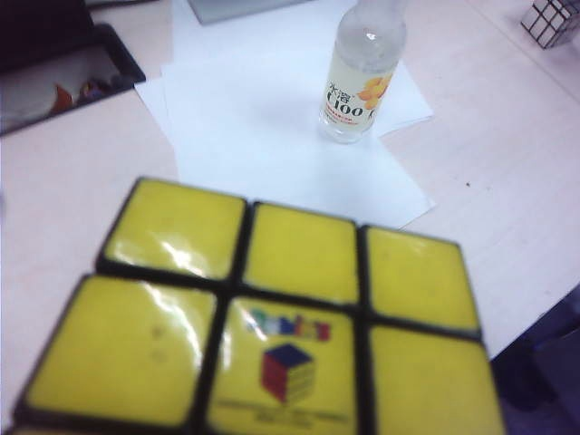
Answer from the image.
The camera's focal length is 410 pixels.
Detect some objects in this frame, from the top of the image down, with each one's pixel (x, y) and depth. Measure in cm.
1. white paper sheet: [280, 33], 53.8 cm
2. clear plastic bottle: [370, 43], 36.2 cm
3. white paper sheet: [150, 91], 47.1 cm
4. white paper sheet: [248, 128], 46.8 cm

